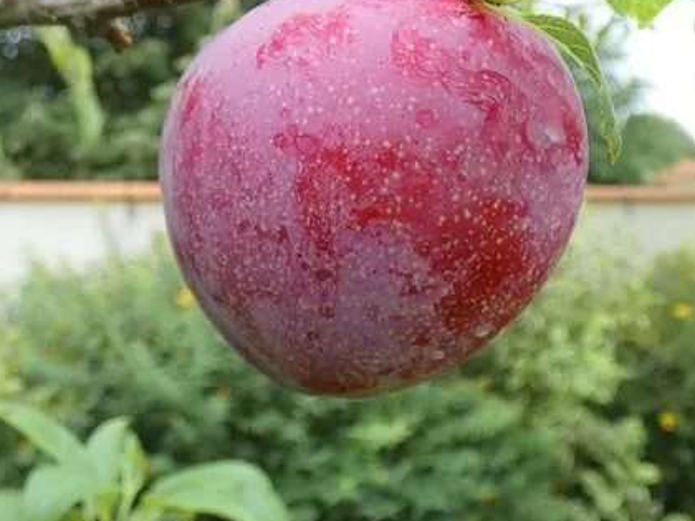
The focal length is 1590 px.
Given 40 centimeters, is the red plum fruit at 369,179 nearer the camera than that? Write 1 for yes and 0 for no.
1
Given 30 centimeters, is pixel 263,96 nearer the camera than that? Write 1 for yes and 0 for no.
1
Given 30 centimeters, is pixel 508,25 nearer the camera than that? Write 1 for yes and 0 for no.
1
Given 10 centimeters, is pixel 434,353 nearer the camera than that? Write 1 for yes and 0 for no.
0
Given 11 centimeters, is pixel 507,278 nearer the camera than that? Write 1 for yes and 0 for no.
0
